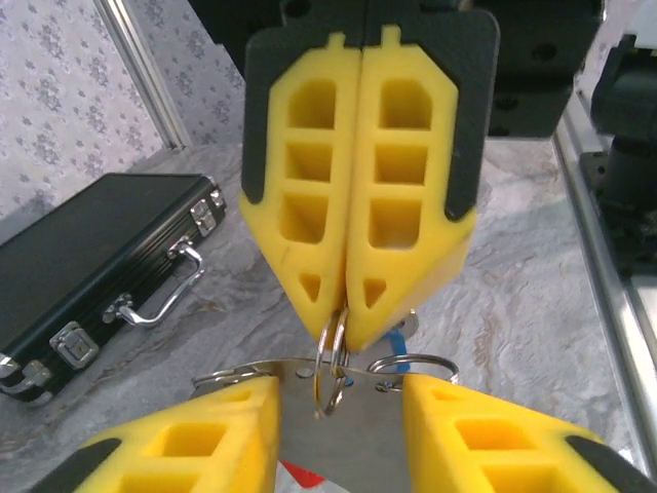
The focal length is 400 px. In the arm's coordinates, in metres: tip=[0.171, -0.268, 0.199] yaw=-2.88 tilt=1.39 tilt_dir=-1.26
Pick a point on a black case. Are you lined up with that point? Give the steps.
Black case: at (94, 257)
Going straight down, the gripper lands at: (339, 398)
Error right in the picture: about -0.275 m
Error up in the picture: about 0.261 m
Picture right, in the arm's axes = (cos(yaw), sin(yaw)) = (cos(-2.88), sin(-2.88)) = (-0.966, -0.259)
Picture up, in the arm's axes = (-sin(yaw), cos(yaw)) = (0.259, -0.966)
Move = error right * picture right + error up * picture up = -0.275 * (-0.966, -0.259) + 0.261 * (0.259, -0.966) = (0.333, -0.181) m
Target = tip + move = (0.171, -0.268) + (0.333, -0.181) = (0.504, -0.449) m
Length of the move = sqrt(0.333^2 + (-0.181)^2) = 0.379 m
Lined up (within 0.02 m)? 0.379 >= 0.02, so no
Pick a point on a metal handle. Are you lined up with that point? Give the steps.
Metal handle: at (181, 249)
Going straight down, the gripper lands at: (339, 398)
Error right in the picture: about -0.213 m
Error up in the picture: about 0.306 m
Picture right, in the arm's axes = (cos(yaw), sin(yaw)) = (cos(-2.88), sin(-2.88)) = (-0.966, -0.259)
Picture up, in the arm's axes = (-sin(yaw), cos(yaw)) = (0.259, -0.966)
Move = error right * picture right + error up * picture up = -0.213 * (-0.966, -0.259) + 0.306 * (0.259, -0.966) = (0.285, -0.240) m
Target = tip + move = (0.171, -0.268) + (0.285, -0.240) = (0.456, -0.508) m
Length of the move = sqrt(0.285^2 + (-0.240)^2) = 0.373 m
Lined up (within 0.02 m)? 0.373 >= 0.02, so no
